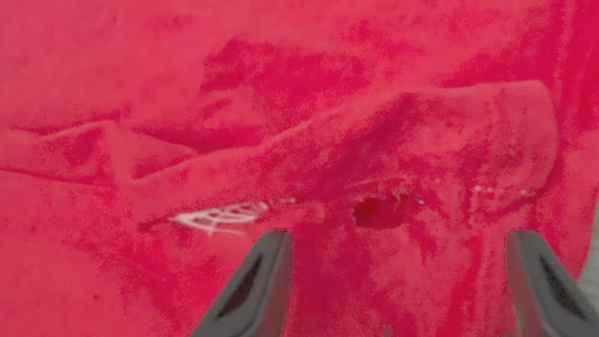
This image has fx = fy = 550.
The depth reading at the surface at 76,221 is 6.0 inches.
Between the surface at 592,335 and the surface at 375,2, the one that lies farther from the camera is the surface at 375,2.
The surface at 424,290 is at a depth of 4.7 inches.
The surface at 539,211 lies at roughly 4.8 inches from the camera.
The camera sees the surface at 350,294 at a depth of 4.7 inches.
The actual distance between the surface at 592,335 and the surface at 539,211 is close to 2.0 inches.
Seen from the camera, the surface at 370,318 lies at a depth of 4.7 inches.
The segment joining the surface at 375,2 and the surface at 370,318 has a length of 3.7 inches.
